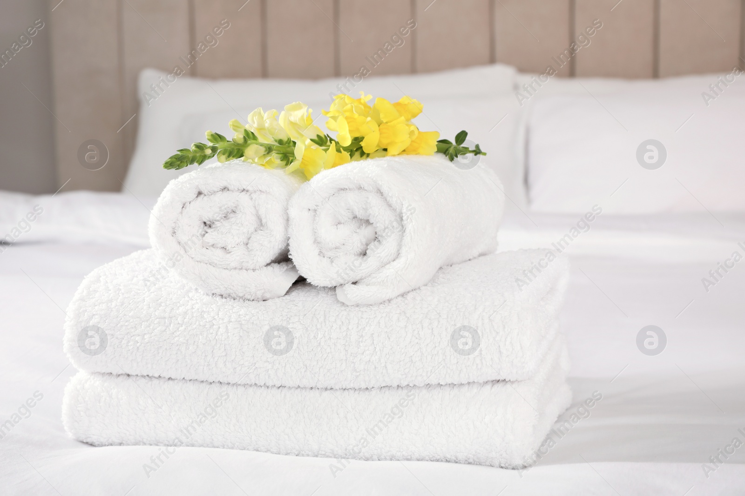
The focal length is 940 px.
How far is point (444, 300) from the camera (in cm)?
59.5
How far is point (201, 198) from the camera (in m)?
0.613
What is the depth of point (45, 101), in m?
1.982
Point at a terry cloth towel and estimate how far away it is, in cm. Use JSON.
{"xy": [327, 416], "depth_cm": 60.0}
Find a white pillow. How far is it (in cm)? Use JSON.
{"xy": [244, 96], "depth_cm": 169.1}
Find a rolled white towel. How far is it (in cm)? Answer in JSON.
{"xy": [391, 224], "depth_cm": 59.6}
